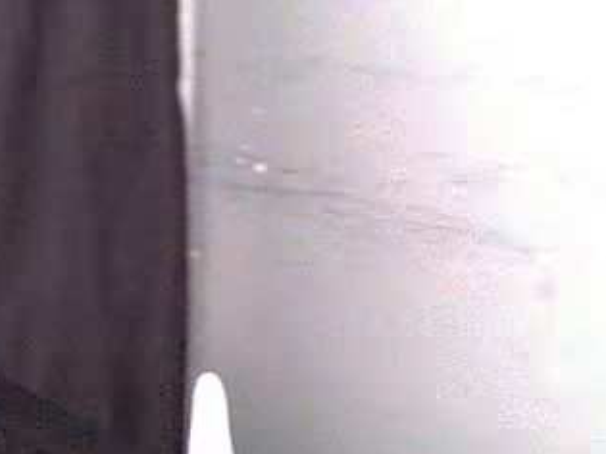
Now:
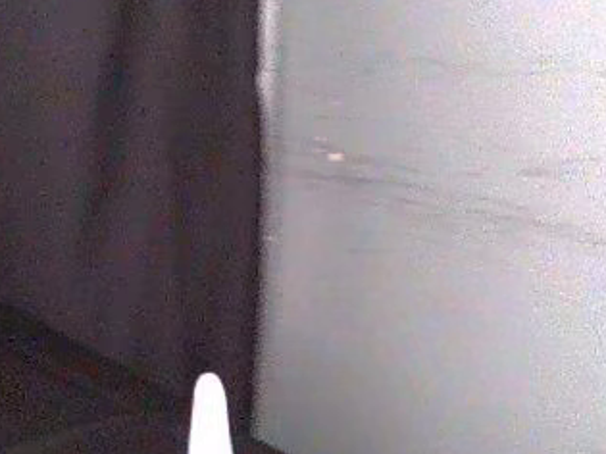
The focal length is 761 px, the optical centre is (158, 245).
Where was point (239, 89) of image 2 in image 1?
[159, 97]
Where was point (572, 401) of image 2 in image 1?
[506, 413]
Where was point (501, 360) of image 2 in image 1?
[434, 374]
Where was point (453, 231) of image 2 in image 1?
[382, 243]
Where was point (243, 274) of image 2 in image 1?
[168, 291]
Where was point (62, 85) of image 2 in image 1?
out of view
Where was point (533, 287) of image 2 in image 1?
[465, 298]
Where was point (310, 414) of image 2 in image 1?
[242, 434]
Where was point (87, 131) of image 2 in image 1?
out of view
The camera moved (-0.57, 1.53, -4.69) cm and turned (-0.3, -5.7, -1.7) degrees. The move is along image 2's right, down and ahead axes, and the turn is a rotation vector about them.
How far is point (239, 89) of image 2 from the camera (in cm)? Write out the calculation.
In image 1: (159, 97)
Lens distortion: small
With the camera's turn undone = (159, 97) rotated by (0.3, 5.7, 1.7) degrees = (239, 93)
Shift in y = 93 − 89 = 4 px, too small to triangulate
Depth ≈ 88.6 cm
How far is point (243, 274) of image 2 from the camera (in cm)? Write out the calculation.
In image 1: (168, 291)
Lens distortion: small
With the camera's turn undone = (168, 291) rotated by (0.3, 5.7, 1.7) degrees = (243, 289)
Shift in y = 289 − 274 = 15 px
Pixels from centre = 289 − 245 = 44 px
Depth = (focal length × move down − pixels from centre × move ahead) ÷ shift = (761 × 1.53 − 44 × (-4.69)) ÷ 15 = (1164.33 − (-206.36)) ÷ 15 = 1370.69 ÷ 15 = 91.4 cm
